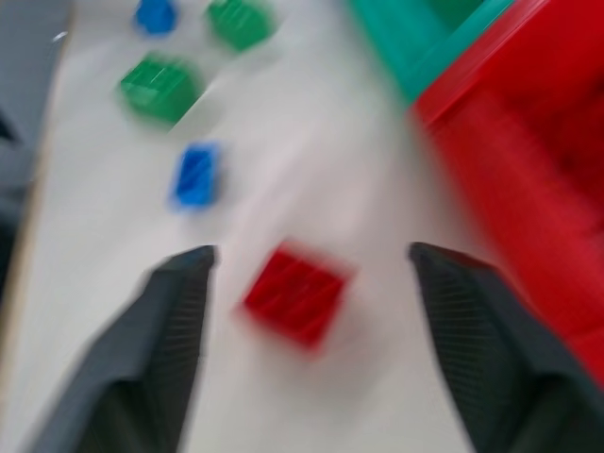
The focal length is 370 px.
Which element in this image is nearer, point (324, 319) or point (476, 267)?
point (476, 267)

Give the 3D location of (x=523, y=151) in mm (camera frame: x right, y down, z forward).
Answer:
(80, -26, 131)

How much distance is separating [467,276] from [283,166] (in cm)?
13.7

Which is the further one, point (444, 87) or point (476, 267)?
point (444, 87)

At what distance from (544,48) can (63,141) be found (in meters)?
0.25

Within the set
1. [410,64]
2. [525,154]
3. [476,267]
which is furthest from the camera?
[410,64]

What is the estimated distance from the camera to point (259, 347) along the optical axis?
0.14m

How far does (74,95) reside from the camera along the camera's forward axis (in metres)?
0.24

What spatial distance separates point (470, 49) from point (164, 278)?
0.15m

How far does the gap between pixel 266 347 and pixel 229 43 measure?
0.21 m

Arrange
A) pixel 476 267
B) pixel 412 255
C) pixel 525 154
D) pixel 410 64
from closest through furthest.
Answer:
pixel 476 267, pixel 412 255, pixel 525 154, pixel 410 64

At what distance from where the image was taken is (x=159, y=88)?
0.20 m

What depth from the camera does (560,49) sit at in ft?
0.48

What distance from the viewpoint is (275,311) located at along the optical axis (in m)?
0.14

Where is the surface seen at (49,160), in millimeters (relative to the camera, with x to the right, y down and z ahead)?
(-143, -37, 213)

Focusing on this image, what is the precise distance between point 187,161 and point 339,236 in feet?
0.28

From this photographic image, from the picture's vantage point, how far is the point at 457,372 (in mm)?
76

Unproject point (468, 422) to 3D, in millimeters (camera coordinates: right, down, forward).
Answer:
(33, 38, 71)

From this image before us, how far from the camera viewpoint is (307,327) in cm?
13.2

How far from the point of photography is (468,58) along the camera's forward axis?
0.15 meters

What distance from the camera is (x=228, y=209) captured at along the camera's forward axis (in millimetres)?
185

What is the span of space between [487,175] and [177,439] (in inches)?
5.29

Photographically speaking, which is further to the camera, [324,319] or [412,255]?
[324,319]
